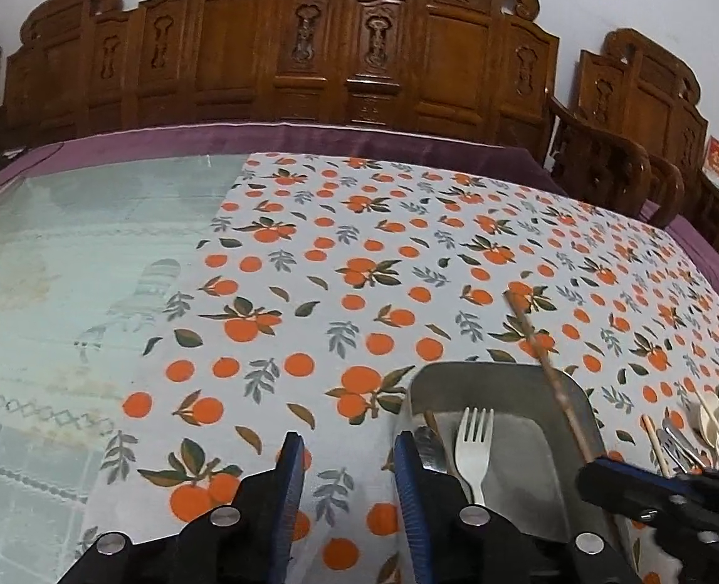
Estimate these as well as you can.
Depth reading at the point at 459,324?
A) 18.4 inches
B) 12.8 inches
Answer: B)
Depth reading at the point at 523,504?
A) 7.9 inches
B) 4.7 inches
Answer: A)
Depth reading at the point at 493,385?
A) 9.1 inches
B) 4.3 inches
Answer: A)
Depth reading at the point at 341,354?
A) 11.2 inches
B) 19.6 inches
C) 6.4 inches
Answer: A)
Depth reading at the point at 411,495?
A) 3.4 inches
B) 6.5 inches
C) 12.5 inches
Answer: A)
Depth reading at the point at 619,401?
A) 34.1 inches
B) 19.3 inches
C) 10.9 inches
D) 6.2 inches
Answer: C)
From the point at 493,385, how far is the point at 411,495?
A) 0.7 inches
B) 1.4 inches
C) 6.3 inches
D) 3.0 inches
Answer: C)
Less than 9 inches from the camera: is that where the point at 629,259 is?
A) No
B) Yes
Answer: A)
